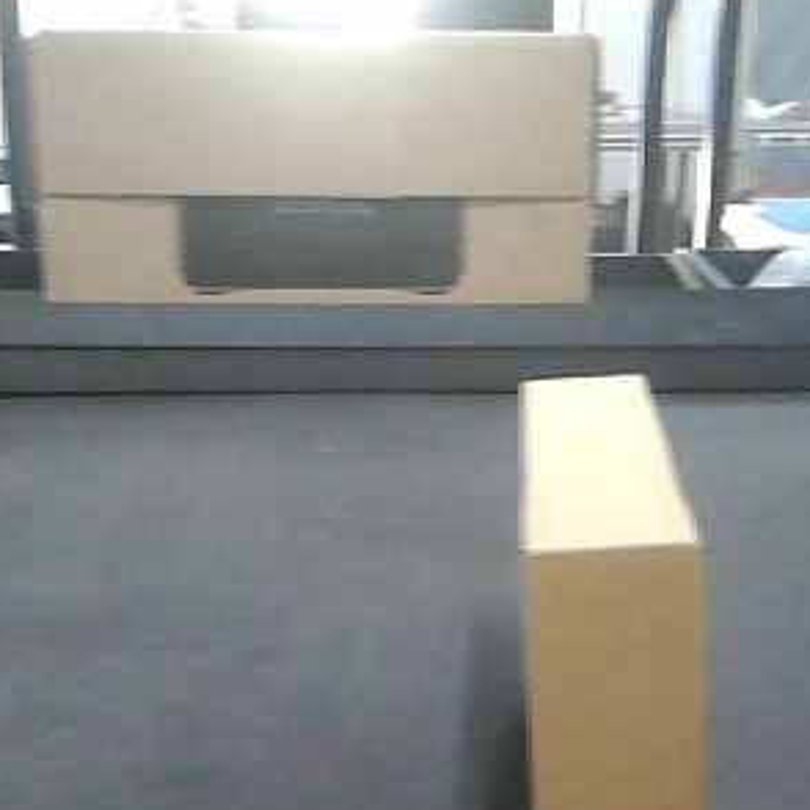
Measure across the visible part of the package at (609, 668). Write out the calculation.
Real span ≈ 5.0 cm
Edges: (527, 668), (701, 668)
Span in the image = 701 − 527 = 174 px
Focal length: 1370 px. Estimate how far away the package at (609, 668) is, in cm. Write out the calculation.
Depth = focal length × real span / span in the image = 1370 × 5.0 / 174 = 39.4 cm
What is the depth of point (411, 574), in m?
0.785
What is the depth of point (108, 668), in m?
0.672
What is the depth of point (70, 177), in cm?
106.3
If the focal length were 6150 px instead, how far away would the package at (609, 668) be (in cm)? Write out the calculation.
Depth = focal length × real span / span in the image = 6150 × 5.0 / 174 = 176.7 cm
